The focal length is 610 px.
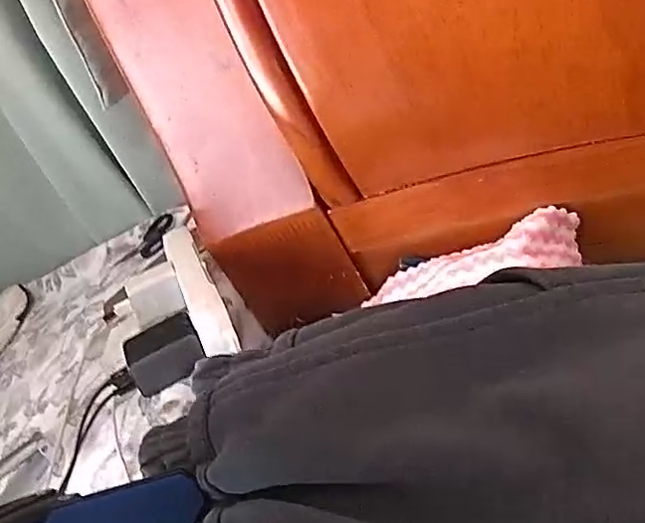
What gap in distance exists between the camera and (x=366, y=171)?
1.673ft

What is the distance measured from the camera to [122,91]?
2.116 ft

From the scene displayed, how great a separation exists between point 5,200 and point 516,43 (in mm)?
761

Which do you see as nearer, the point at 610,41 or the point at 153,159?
the point at 610,41

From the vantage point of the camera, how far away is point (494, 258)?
45.9 cm

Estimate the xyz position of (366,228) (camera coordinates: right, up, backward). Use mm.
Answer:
(38, 29, -545)

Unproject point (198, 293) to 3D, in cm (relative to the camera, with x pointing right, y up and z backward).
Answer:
(-11.6, -2.6, -56.4)

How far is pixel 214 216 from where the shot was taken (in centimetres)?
59.8

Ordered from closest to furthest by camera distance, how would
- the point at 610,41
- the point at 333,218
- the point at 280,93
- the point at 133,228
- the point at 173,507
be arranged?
the point at 173,507, the point at 610,41, the point at 280,93, the point at 333,218, the point at 133,228

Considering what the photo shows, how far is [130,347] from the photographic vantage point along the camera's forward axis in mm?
557

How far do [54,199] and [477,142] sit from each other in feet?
2.074

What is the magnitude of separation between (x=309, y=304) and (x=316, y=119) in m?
0.203

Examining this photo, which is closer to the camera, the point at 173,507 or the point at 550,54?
the point at 173,507

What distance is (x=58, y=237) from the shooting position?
2.896 feet

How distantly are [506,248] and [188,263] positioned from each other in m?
0.304

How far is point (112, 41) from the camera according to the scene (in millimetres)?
514

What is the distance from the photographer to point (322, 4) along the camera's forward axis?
1.387 ft

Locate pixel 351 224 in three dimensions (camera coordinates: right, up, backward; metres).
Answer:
(0.025, 0.033, -0.545)

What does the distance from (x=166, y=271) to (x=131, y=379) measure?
0.109 meters

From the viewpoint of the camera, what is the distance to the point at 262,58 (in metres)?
0.469

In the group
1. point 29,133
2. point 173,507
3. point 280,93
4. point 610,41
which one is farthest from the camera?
point 29,133

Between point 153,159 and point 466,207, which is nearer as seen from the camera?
point 466,207

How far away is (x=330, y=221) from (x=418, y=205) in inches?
3.30
